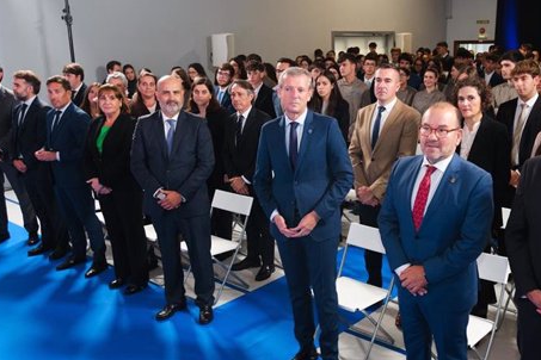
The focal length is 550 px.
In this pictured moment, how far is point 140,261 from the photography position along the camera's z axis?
15.9ft

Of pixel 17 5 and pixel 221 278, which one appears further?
pixel 17 5

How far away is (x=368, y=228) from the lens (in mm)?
3711

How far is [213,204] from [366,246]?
1.58 meters

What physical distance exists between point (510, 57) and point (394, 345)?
13.9 ft

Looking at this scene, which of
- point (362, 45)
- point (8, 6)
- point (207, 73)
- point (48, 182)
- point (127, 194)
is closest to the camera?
point (127, 194)

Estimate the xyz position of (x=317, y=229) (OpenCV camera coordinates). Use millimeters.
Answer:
(270, 286, 3149)

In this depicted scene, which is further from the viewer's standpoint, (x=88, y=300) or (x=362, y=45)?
(x=362, y=45)

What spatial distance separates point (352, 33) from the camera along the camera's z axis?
46.3 ft

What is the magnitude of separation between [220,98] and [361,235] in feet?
11.1

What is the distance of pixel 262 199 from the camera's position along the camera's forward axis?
3398 millimetres

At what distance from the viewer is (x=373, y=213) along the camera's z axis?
420 cm

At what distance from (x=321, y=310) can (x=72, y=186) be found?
9.37 ft

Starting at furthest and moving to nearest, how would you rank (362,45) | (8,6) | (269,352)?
(362,45) > (8,6) > (269,352)

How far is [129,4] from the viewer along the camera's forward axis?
31.8ft

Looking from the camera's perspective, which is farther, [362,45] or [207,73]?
[362,45]

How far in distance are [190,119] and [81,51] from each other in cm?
585

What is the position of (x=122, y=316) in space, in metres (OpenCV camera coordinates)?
(-1.16, 1.08, 4.45)

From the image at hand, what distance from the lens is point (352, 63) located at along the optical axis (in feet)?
23.9

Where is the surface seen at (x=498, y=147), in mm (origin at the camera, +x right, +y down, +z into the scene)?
(1566, -227, 3652)

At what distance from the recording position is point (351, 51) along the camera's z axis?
10.7m

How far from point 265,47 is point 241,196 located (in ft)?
26.3

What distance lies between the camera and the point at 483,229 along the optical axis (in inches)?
97.3
